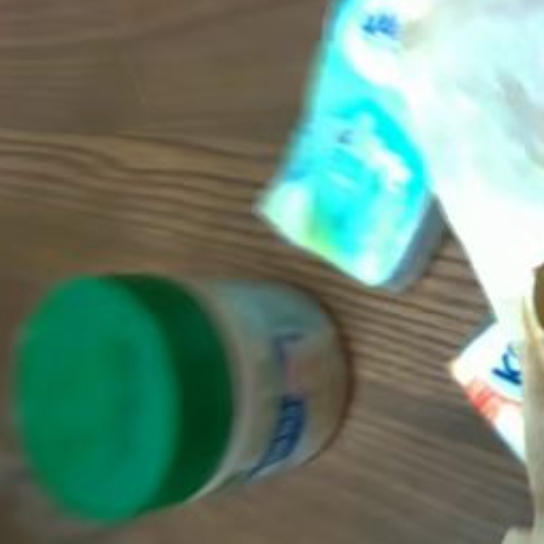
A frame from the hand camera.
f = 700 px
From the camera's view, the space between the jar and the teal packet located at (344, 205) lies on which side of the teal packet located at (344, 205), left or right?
Left.

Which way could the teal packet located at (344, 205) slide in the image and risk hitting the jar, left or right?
Left.

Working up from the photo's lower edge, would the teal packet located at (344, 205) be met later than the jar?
Yes.

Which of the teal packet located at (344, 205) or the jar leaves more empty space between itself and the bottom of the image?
The teal packet.

